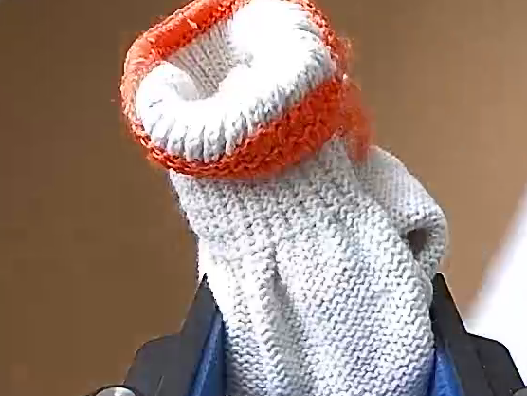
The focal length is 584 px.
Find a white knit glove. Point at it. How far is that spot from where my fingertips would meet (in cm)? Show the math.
Where the fingertips would meet: at (314, 294), depth ~ 13.1 cm
White knit glove: at (303, 235), depth ~ 9.8 cm
Forward = object depth - fingertip depth = 9.8 - 13.1 = -3.3 cm
Right of the fingertips ~ -0.2 cm
Down from the fingertips ~ -1.9 cm
Total distance = sqrt(forward**2 + right**2 + down**2) = sqrt((-3.3)**2 + (-0.2)**2 + (-1.9)**2) = 3.8 cm
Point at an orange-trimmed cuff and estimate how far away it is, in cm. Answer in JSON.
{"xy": [237, 78], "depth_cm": 10.0}
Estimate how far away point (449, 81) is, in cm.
31.8
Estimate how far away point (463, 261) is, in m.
0.293
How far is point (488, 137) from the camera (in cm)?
31.5
